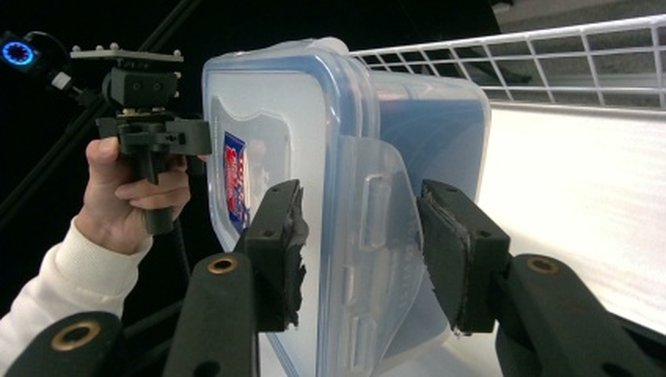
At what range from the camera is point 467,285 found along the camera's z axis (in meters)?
0.072

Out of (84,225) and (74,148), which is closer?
(84,225)

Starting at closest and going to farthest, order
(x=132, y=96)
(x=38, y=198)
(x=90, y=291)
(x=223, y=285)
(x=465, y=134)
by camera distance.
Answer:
(x=223, y=285) < (x=465, y=134) < (x=132, y=96) < (x=90, y=291) < (x=38, y=198)

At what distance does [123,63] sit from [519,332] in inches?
12.41

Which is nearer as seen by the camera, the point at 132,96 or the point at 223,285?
the point at 223,285

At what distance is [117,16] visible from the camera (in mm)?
910

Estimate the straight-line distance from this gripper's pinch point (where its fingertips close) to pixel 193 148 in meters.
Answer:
0.165

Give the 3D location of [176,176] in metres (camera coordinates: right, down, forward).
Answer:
(-0.137, -0.010, 0.299)

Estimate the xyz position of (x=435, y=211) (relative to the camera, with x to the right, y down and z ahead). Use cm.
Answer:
(2.6, 0.6, 8.6)

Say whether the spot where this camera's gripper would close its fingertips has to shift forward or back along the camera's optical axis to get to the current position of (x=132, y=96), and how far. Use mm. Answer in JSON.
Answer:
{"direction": "forward", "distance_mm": 166}

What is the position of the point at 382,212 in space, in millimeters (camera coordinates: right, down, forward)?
(13, 7, 90)

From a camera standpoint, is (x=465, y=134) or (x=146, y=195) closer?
(x=465, y=134)

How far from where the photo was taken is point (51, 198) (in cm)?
97.1

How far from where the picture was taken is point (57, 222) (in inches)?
39.21

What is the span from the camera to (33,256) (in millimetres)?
997

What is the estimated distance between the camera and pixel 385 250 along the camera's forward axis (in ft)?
0.307

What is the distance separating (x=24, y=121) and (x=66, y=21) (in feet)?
0.968

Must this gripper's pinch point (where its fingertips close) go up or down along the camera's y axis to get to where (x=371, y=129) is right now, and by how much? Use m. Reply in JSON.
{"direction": "up", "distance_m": 0.021}

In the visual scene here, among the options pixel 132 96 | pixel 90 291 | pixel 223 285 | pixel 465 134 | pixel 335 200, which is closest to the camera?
pixel 223 285

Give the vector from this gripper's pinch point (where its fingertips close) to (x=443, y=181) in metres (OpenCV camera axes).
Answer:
(0.029, -0.009, 0.004)

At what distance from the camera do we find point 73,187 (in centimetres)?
98.8

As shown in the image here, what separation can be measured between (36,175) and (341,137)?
1191 millimetres

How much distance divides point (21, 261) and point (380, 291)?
129.2 centimetres

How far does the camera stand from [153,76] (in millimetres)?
284

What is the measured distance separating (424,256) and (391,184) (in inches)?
0.88

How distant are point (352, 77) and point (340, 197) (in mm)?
30

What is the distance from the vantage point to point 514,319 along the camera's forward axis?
6.4 centimetres
